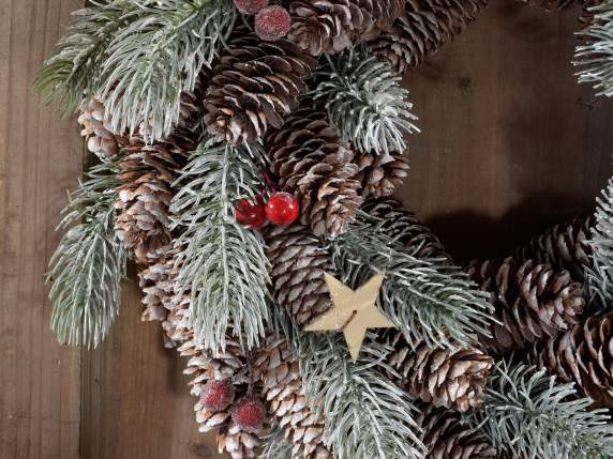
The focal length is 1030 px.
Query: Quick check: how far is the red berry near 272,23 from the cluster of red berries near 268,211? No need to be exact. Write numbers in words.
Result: Four inches.
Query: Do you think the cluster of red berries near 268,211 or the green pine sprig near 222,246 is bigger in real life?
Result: The green pine sprig.
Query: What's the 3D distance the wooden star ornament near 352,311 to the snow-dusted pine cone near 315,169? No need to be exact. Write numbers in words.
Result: Three inches.
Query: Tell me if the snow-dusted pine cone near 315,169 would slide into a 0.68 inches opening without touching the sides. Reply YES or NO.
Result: NO.
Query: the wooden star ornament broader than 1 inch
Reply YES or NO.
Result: YES.
